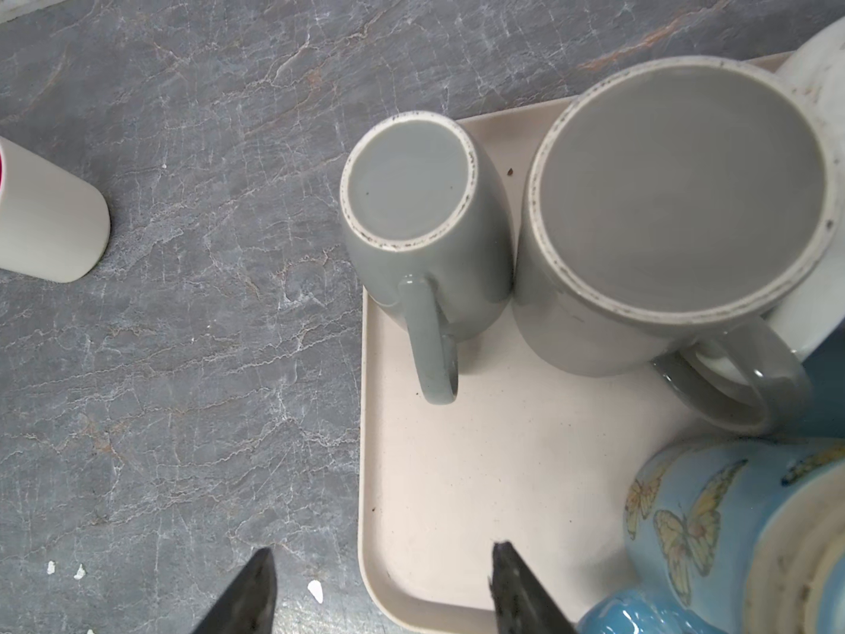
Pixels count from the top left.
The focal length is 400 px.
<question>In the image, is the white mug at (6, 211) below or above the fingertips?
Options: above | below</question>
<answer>above</answer>
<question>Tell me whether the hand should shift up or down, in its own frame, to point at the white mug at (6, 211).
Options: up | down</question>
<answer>up</answer>
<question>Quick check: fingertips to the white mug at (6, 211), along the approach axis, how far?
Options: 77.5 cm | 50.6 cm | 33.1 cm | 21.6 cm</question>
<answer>21.6 cm</answer>
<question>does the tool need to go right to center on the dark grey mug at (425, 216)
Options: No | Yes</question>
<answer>Yes</answer>
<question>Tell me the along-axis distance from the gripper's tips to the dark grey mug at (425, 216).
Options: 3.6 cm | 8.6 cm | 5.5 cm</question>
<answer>8.6 cm</answer>
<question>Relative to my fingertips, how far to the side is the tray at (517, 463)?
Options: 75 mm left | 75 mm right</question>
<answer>75 mm right</answer>
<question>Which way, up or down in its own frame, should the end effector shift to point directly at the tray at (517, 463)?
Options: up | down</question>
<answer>down</answer>
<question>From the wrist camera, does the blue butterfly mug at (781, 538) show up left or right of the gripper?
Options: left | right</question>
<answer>right</answer>
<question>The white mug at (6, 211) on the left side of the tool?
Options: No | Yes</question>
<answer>Yes</answer>
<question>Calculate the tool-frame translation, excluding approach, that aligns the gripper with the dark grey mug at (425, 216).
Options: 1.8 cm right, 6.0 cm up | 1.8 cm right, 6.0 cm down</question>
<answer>1.8 cm right, 6.0 cm up</answer>
